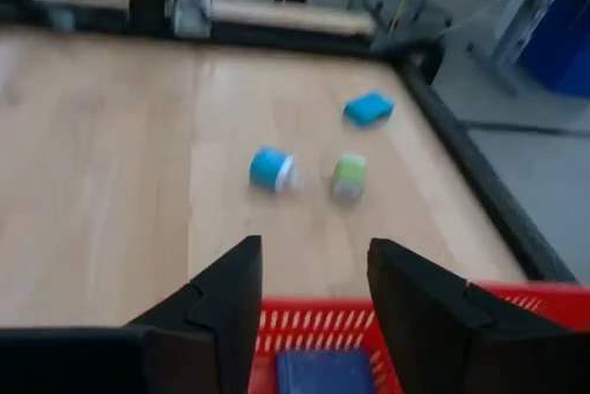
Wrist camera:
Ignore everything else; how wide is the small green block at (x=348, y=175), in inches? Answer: 1.1 in
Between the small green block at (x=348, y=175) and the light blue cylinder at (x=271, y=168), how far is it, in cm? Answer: 7.3 cm
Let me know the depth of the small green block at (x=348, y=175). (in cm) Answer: 35.4 cm
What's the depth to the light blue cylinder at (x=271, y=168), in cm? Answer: 34.3 cm
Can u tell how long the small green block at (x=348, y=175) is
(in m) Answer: 0.044 m
